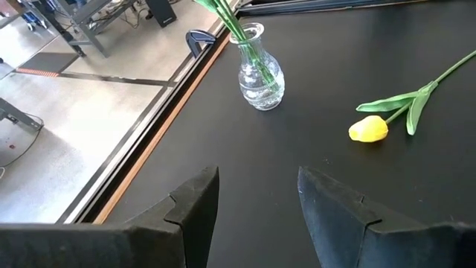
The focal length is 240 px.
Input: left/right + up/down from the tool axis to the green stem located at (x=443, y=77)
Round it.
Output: right 0.28 meters, up 0.02 meters
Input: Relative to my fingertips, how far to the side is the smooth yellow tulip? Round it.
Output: right 0.15 meters
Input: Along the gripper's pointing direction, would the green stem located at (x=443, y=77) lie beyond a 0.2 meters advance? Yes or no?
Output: yes
